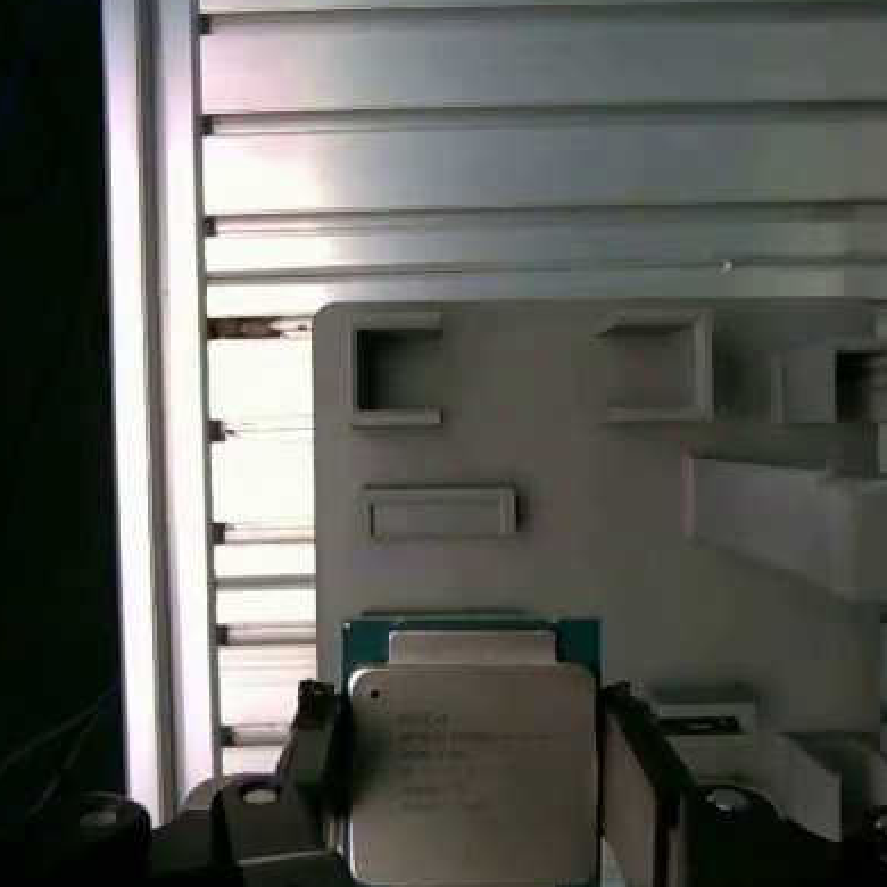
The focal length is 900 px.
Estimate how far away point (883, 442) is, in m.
0.35
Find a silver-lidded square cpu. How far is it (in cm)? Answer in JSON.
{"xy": [474, 790], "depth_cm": 15.0}
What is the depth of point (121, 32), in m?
0.35
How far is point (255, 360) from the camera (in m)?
0.35
